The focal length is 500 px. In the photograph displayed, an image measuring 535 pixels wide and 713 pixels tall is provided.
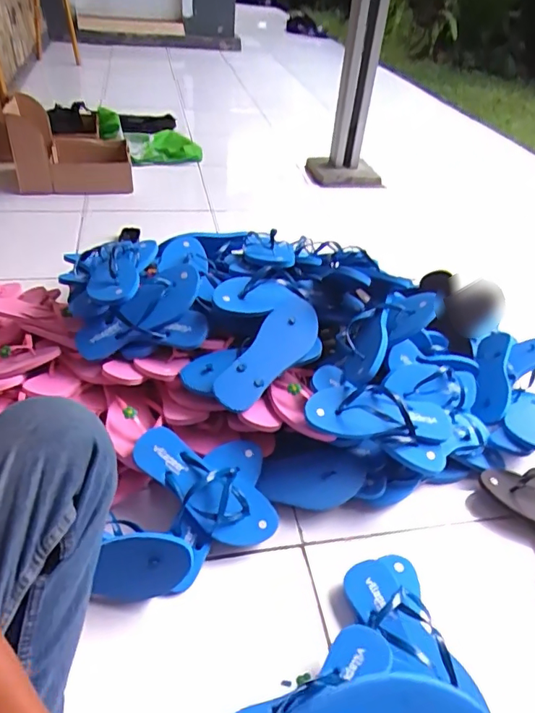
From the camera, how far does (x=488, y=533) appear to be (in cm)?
79.6

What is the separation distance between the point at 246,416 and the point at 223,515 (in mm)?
150

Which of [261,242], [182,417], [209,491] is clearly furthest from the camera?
[261,242]

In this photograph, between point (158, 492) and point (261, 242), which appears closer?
point (158, 492)

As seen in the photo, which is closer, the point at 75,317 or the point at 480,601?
the point at 480,601

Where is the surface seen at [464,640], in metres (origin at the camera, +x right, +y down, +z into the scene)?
(0.286, 0.412, 0.730)

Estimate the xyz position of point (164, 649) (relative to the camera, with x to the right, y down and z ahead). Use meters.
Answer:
(-0.154, 0.437, 0.753)

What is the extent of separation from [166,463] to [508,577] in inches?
21.34

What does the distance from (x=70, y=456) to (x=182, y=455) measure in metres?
0.346

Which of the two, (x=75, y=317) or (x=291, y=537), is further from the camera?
(x=75, y=317)

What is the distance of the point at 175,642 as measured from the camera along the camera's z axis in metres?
0.756

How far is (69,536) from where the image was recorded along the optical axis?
428 mm

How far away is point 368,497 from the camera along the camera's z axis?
2.708 feet

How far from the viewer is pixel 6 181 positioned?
1.547 meters

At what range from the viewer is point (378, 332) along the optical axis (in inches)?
32.07

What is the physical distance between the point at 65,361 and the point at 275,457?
399mm

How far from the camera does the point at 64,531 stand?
41.6cm

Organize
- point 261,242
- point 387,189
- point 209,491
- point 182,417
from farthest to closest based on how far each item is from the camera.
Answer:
point 387,189, point 261,242, point 182,417, point 209,491

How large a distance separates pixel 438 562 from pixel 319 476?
0.227 m

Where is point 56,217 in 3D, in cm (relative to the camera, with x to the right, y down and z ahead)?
(-62.8, -41.3, 149.5)

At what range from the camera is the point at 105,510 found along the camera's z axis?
479mm

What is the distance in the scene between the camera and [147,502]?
0.810 m

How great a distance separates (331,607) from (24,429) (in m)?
0.501
